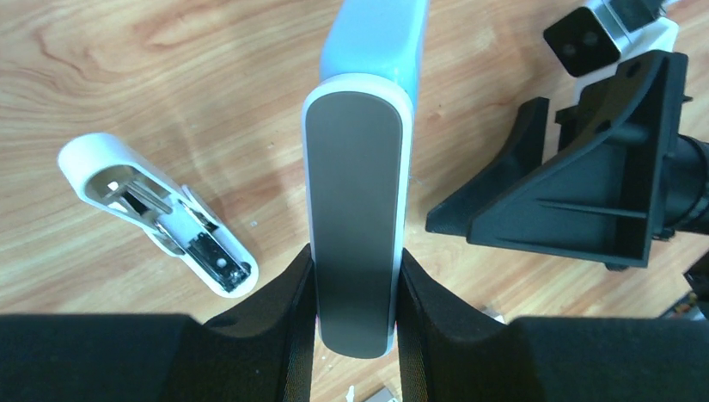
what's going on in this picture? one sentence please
a black gripper is holding a light blue object with a flat grey face above a wooden surface, with a pale blue and white piece with metal parts on the left and another black gripper on the right.
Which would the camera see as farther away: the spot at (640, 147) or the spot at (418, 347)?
spot at (640, 147)
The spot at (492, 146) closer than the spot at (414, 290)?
no
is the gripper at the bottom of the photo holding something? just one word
yes
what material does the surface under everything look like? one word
wood
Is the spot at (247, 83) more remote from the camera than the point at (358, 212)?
yes
